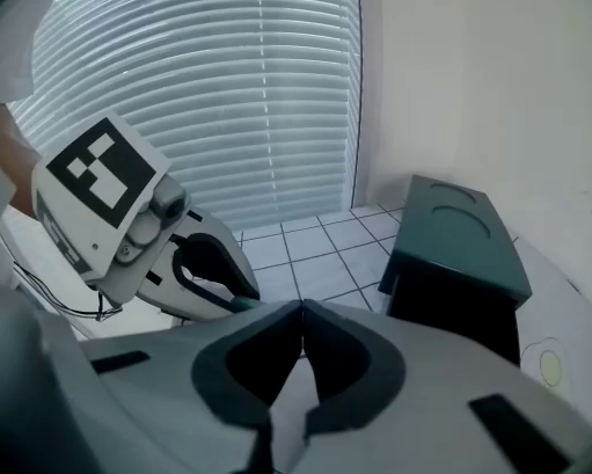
Is it the case that the box @ (457,242) is closer to the camera than the surface at (175,292)?
1) Yes 2) No
Answer: 2) No
Which is the far one, the surface at (250,135) or the surface at (423,204)?
1) the surface at (423,204) 2) the surface at (250,135)
Answer: 2) the surface at (250,135)
Work out whether the surface at (326,270) or the surface at (261,210) is the more distant one.
1) the surface at (326,270) 2) the surface at (261,210)
Answer: 2) the surface at (261,210)
